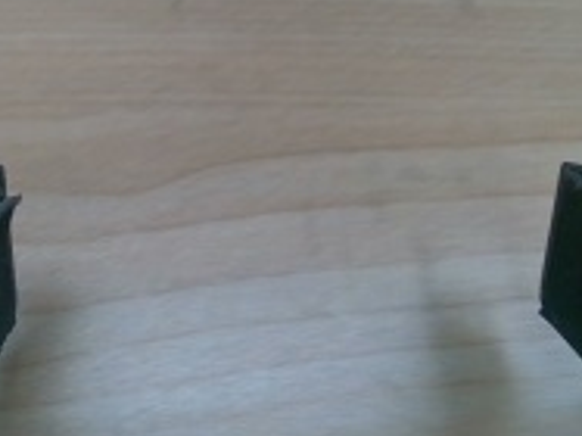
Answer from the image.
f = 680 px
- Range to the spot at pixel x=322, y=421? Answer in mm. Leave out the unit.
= 109
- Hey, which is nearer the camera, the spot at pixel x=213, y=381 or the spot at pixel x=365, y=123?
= spot at pixel x=213, y=381
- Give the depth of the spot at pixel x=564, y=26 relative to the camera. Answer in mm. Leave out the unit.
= 152
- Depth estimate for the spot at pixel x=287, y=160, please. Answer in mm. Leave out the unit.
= 127
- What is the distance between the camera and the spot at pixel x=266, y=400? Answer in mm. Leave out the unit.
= 109
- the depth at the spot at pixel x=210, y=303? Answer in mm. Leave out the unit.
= 113
